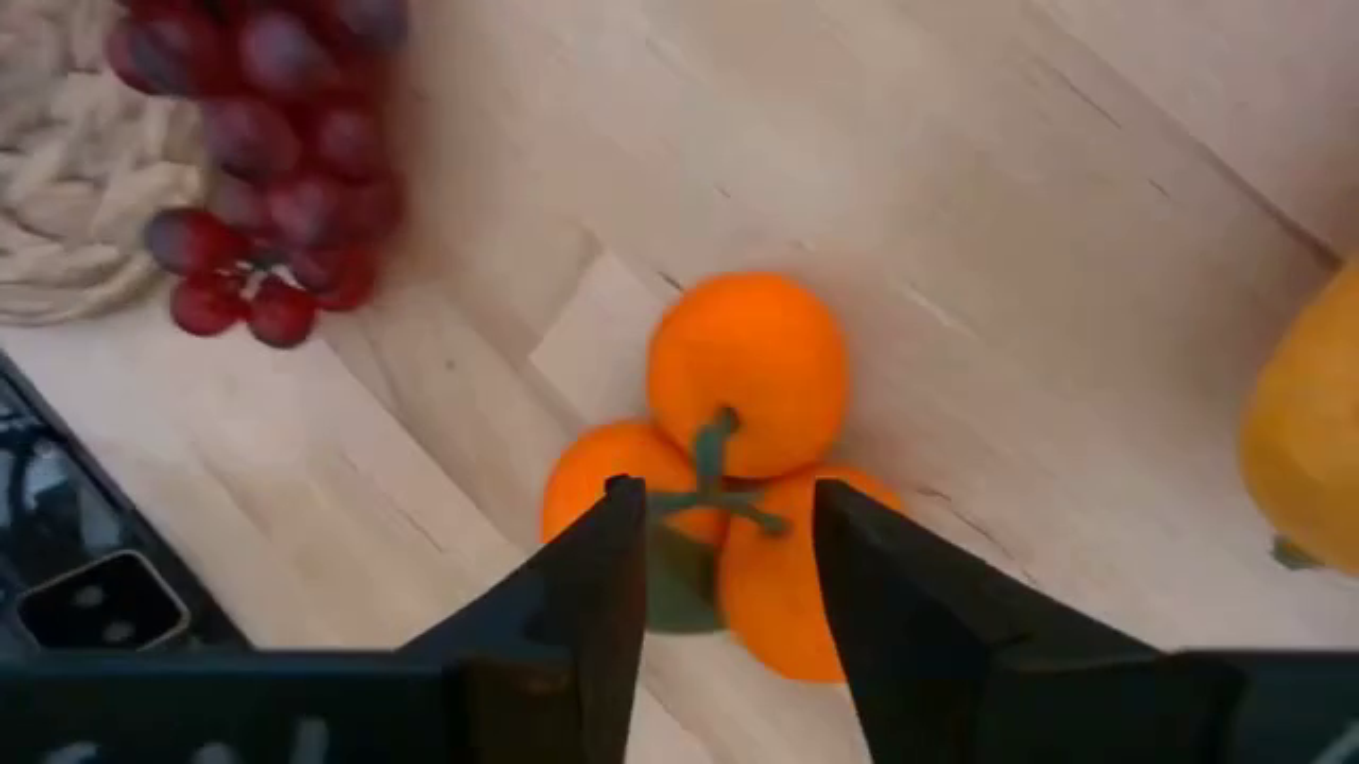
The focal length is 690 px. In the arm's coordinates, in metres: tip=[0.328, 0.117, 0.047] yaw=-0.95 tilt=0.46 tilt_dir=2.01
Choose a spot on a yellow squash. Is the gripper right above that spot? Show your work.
Yellow squash: pixel (1300, 433)
Where the gripper would land: (792, 446)
Error right in the image ~ 0.072 m
Error up in the image ~ 0.017 m
Image right, in the arm's axes = (cos(yaw), sin(yaw)) = (cos(-0.95), sin(-0.95)) = (0.582, -0.813)
Image up, in the arm's axes = (-sin(yaw), cos(yaw)) = (0.813, 0.582)
Move = error right * image right + error up * image up = 0.072 * (0.582, -0.813) + 0.017 * (0.813, 0.582) = (0.056, -0.049) m
Goal = tip + move = (0.328, 0.117) + (0.056, -0.049) = (0.384, 0.068) m
Length of the move = sqrt(0.056**2 + (-0.049)**2) = 0.074 m
Lined up (within 0.02 m)? 0.074 >= 0.02, so no
